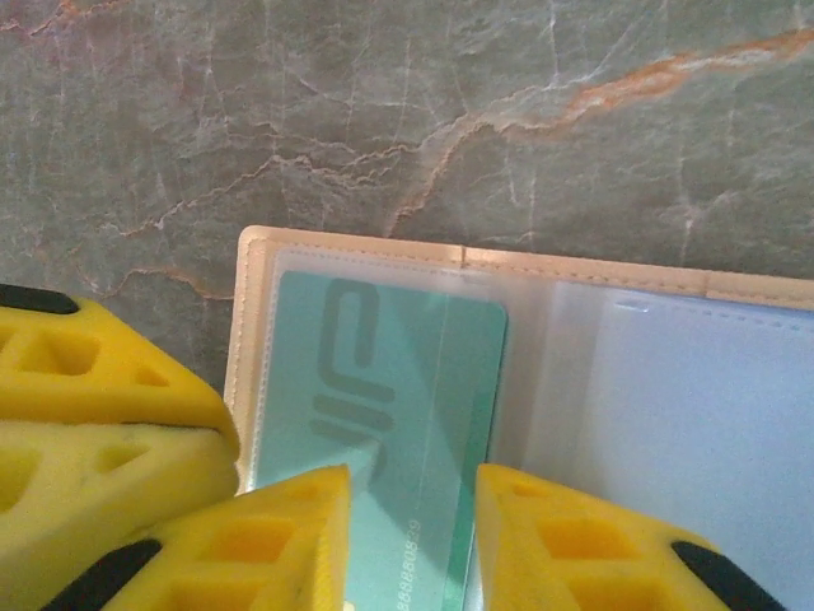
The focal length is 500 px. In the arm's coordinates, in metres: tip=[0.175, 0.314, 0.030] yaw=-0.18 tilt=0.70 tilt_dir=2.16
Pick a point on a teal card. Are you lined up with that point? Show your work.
Teal card: at (386, 372)
Spot straight below the gripper: (443, 471)
Error right in the image ≈ -0.014 m
Error up in the image ≈ 0.020 m
Image right, in the arm's axes = (cos(yaw), sin(yaw)) = (cos(-0.18), sin(-0.18)) = (0.984, -0.179)
Image up, in the arm's axes = (-sin(yaw), cos(yaw)) = (0.179, 0.984)
Move = error right * image right + error up * image up = -0.014 * (0.984, -0.179) + 0.020 * (0.179, 0.984) = (-0.010, 0.022) m
New position = tip + move = (0.175, 0.314) + (-0.010, 0.022) = (0.165, 0.336) m
Length of the move = sqrt((-0.010)^2 + 0.022^2) = 0.024 m
Lined up (within 0.02 m)? 0.024 >= 0.02, so no
